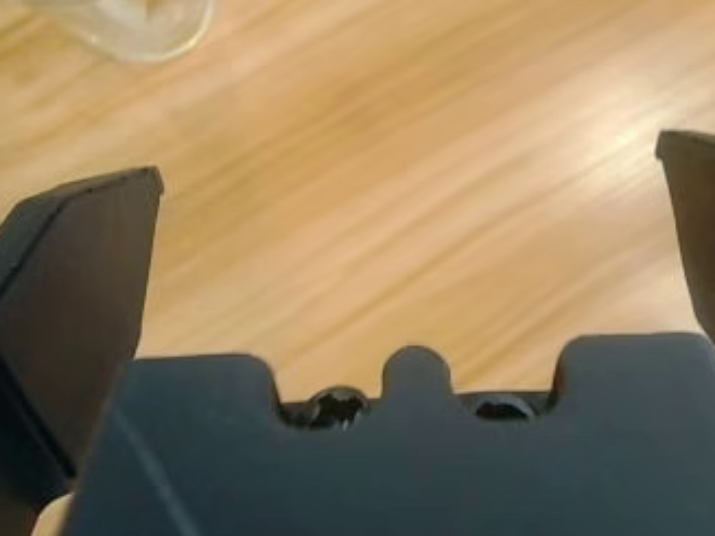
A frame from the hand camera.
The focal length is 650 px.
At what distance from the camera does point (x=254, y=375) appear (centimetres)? 5.9 centimetres
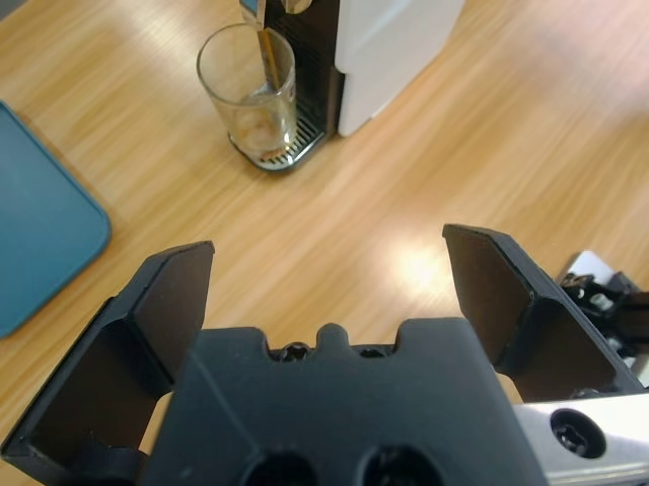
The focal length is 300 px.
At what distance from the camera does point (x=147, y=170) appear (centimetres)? 31.5 centimetres
